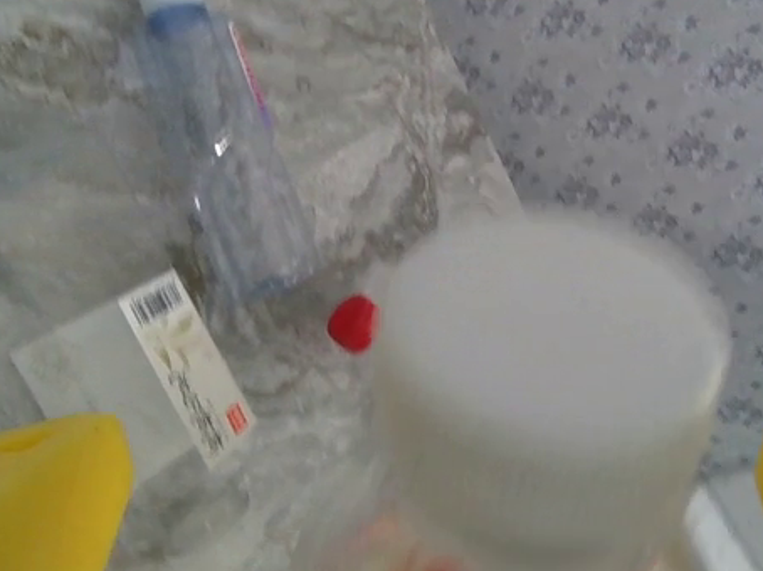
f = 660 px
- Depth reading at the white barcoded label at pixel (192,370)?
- 27.8cm
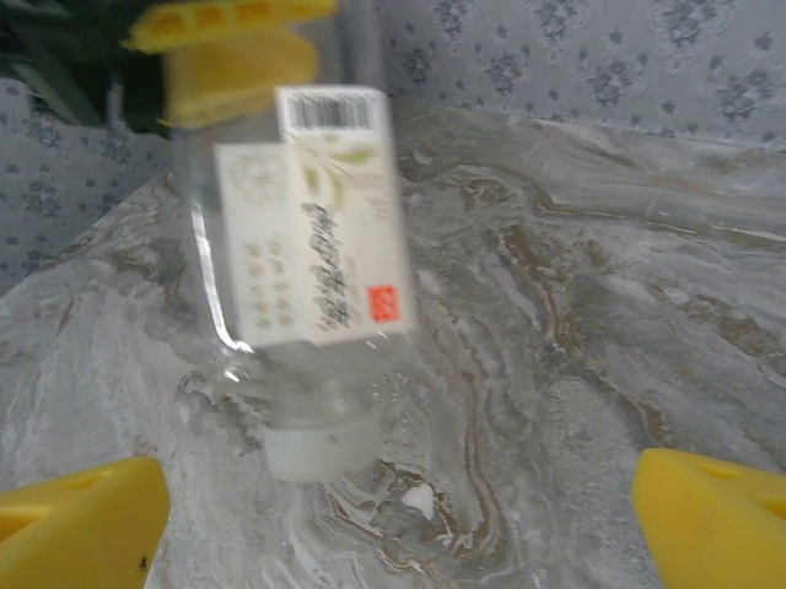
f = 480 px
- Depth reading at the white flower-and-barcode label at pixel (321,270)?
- 14.7cm
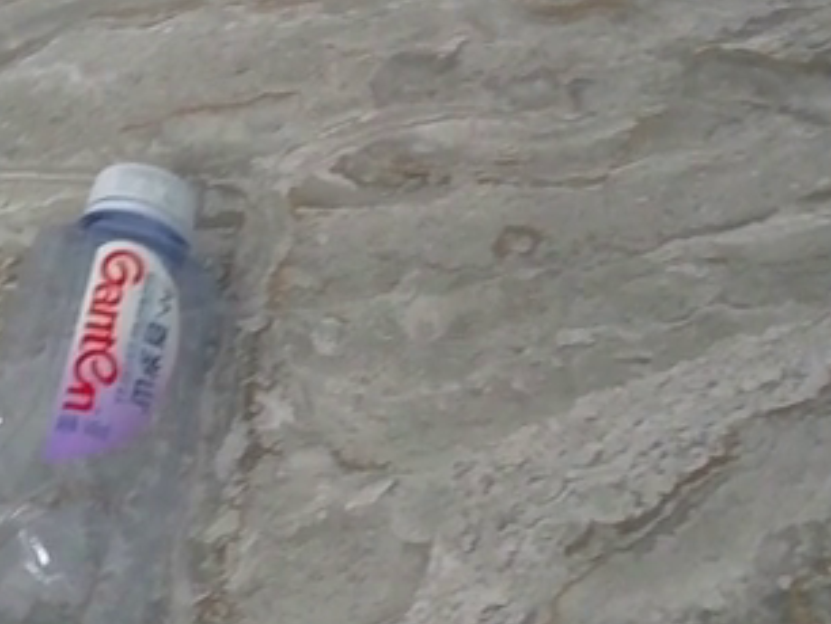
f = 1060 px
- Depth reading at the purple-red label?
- 27.0cm
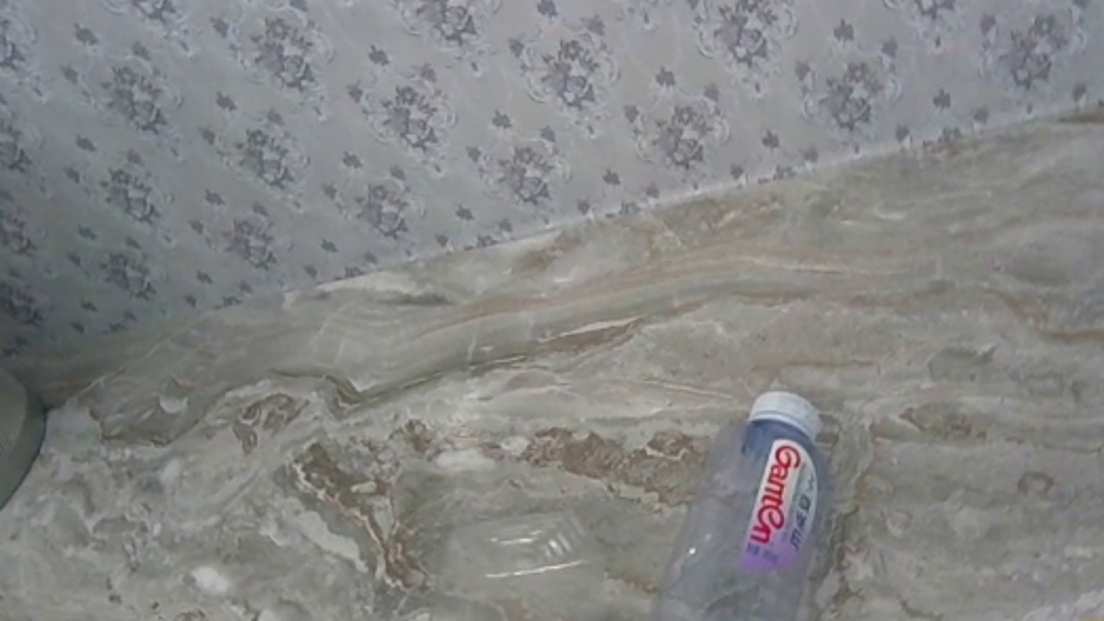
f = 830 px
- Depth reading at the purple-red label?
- 33.7cm
